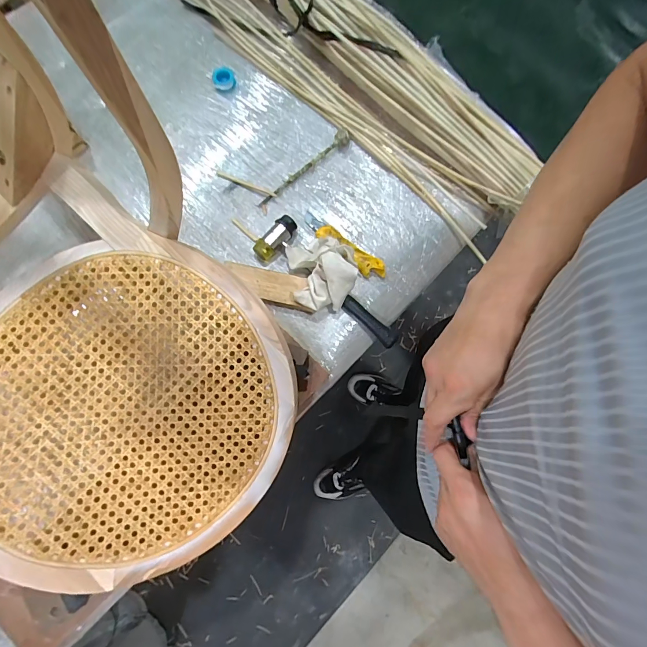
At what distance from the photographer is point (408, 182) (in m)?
0.647

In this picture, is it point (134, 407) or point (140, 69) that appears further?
point (140, 69)

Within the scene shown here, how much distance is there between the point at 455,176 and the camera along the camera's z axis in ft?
2.063

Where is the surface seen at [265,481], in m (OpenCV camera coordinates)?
(-0.081, 0.223, 0.501)

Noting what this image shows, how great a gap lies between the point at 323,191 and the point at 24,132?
0.420m

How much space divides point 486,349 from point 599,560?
17.1 centimetres

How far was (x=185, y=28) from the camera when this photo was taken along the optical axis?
70.8cm

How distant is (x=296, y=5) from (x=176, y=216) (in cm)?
51.9

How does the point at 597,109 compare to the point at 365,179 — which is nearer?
the point at 597,109

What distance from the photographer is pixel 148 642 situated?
1.037 m

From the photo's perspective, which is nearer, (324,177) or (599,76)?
(324,177)

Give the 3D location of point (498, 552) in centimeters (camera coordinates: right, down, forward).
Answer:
(14.3, 18.8, 29.0)

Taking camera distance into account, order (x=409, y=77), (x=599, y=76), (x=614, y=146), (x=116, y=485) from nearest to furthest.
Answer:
(x=614, y=146) → (x=116, y=485) → (x=409, y=77) → (x=599, y=76)

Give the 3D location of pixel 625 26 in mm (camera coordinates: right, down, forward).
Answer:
(1482, -1460, 1740)

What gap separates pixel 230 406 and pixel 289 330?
0.535ft

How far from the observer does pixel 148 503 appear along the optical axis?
1.549ft

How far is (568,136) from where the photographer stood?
32.8cm

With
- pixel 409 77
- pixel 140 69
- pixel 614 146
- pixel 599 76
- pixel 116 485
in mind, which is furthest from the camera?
pixel 599 76

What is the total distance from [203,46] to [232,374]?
0.665 metres

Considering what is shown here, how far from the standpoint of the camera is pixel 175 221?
0.463 meters

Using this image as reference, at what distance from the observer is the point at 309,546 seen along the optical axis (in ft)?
3.993

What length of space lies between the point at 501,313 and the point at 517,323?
0.054ft

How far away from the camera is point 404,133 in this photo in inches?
25.46
